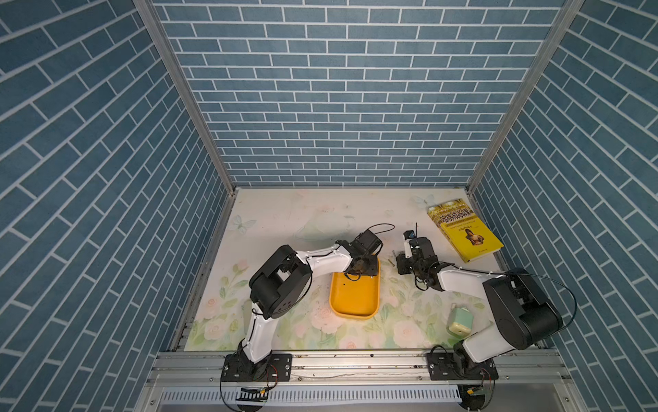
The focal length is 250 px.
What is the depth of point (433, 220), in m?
1.099
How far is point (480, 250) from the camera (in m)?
0.979
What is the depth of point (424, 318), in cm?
85.0
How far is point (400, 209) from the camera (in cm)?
115.5
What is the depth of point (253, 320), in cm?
56.8
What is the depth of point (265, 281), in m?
0.529
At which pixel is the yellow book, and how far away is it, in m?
(472, 240), 1.011 m
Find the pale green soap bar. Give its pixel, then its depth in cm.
(461, 324), 76.5 cm
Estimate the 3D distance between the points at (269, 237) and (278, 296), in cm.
57.4
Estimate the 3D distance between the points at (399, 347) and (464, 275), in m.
0.357
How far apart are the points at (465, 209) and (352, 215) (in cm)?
49.9
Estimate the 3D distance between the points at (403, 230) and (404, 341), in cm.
35.5
